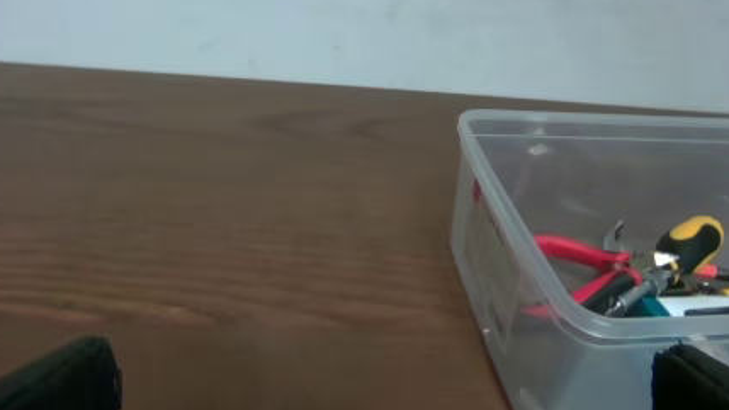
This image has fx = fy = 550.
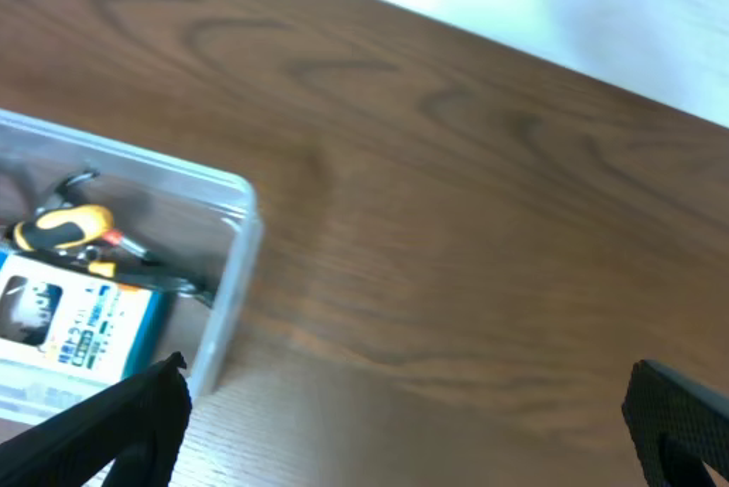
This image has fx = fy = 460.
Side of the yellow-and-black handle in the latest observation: left.
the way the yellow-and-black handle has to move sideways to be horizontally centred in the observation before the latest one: left.
